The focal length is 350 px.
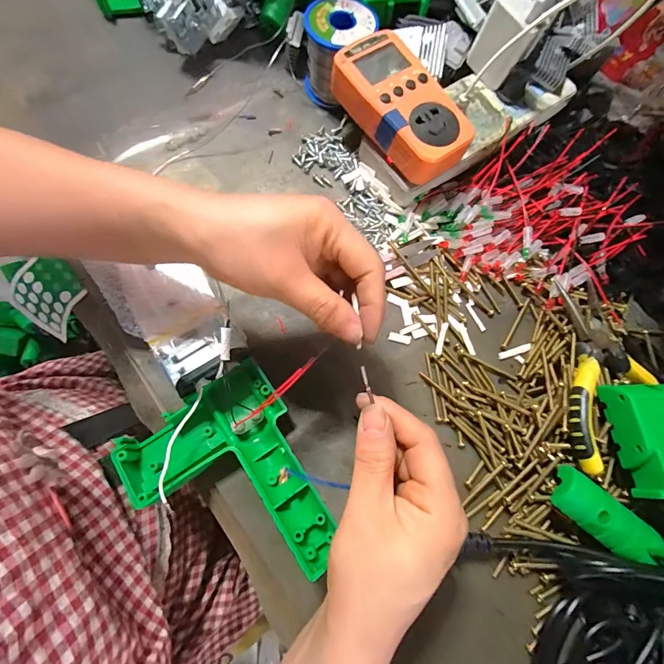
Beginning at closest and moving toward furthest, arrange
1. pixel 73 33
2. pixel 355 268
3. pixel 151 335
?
pixel 355 268 < pixel 151 335 < pixel 73 33

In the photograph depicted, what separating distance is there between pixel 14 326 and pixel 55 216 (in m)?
0.90

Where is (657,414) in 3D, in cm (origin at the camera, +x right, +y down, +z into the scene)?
(22.1, 5.6, 23.8)

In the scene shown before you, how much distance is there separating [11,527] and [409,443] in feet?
0.63

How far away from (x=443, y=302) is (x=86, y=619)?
30.8 centimetres

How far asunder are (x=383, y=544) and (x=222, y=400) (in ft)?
0.55

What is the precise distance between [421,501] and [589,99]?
44.8cm

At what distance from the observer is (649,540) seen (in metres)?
0.23

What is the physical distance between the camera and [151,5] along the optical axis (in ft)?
1.12

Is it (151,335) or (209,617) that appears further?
(209,617)

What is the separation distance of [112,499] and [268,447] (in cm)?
11.8

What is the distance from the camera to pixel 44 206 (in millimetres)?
198

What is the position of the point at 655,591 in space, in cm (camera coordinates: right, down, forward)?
(20.6, 16.5, 22.4)

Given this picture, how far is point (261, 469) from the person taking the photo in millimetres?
253

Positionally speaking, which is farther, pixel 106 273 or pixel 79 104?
pixel 79 104

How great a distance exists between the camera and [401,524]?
16.5cm

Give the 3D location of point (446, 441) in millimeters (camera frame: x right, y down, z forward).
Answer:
(93, 89, 287)

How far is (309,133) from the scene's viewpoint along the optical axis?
35.1 cm

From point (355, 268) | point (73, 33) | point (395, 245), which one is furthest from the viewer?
point (73, 33)

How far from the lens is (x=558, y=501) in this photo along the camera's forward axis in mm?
242

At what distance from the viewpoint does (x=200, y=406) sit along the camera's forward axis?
275 mm

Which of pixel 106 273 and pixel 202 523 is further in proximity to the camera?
pixel 202 523

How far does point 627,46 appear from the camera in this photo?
37.5 cm
